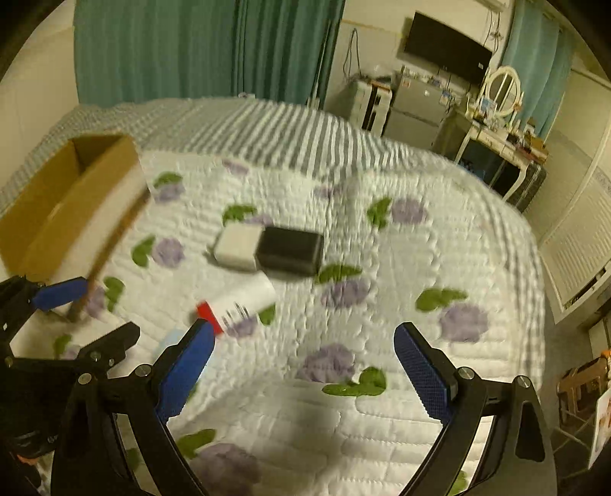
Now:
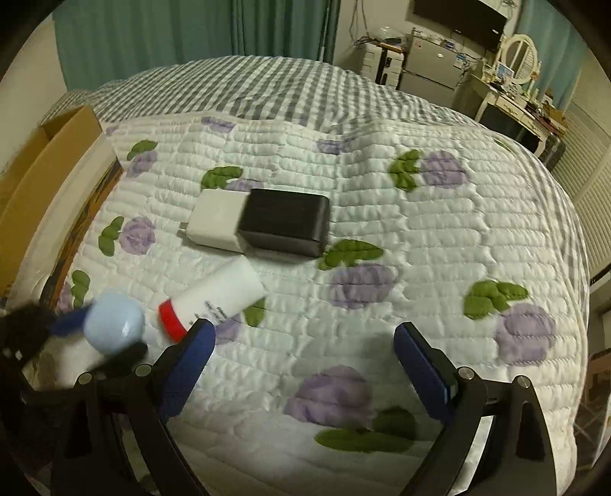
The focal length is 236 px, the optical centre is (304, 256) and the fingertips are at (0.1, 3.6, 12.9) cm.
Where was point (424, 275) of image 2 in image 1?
[389, 285]
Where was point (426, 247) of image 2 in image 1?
[392, 267]
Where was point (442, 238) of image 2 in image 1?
[404, 260]
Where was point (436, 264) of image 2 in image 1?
[398, 278]
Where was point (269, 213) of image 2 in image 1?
[278, 243]
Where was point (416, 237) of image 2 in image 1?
[385, 260]
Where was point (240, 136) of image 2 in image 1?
[254, 179]
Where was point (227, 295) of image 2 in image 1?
[250, 299]
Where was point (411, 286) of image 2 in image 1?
[380, 292]
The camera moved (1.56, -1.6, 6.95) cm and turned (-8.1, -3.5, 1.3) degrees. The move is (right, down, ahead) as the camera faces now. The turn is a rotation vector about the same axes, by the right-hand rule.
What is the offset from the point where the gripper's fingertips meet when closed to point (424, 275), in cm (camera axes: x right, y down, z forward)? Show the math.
Match in image 1: (389, 285)
Lens distortion: small
Corrected for the turn = (389, 285) rotated by (8.1, 3.5, -1.3) degrees = (405, 250)
Shift in y = 250 - 275 = -25 px
Pixels from centre = 250 - 256 = -6 px
Depth = (focal length * move down - pixels from centre * move ahead) / shift = (236 * (-1.6) - (-6) * 6.95) / (-25) = (-377.6 - (-41.7)) / (-25) = -335.9 / (-25) = 13.4 cm
Right of the camera: about 7.5 cm
Down from the camera: about 1.2 cm
From the fingertips = (right, down, depth) - fingertips = (7.5, 1.2, 13.4) - (0.1, 3.6, 12.9) = (7.4, -2.4, 0.5) cm
Between the fingers? no
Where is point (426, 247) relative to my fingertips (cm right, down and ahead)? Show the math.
Match in image 1: (392, 267)
Lens distortion: too large to triangulate
Depth: about 15.3 cm
Right of the camera: about 8.7 cm
Down from the camera: about -0.6 cm
From the fingertips = (right, down, depth) - fingertips = (8.7, -0.6, 15.3) - (0.1, 3.6, 12.9) = (8.6, -4.2, 2.4) cm
Between the fingers? no
